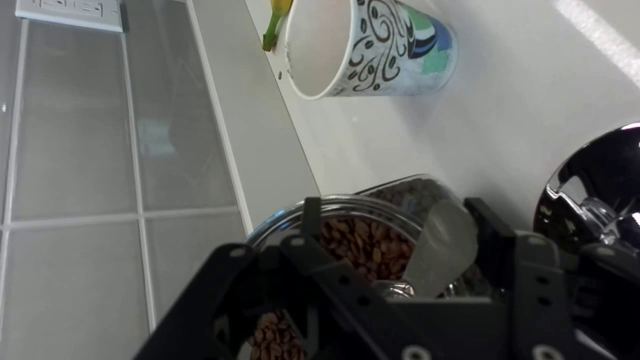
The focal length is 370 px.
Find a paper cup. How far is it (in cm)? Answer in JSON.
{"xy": [370, 48], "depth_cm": 22.9}
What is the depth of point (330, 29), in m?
0.282
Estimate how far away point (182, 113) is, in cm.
46.0
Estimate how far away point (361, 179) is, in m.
0.393
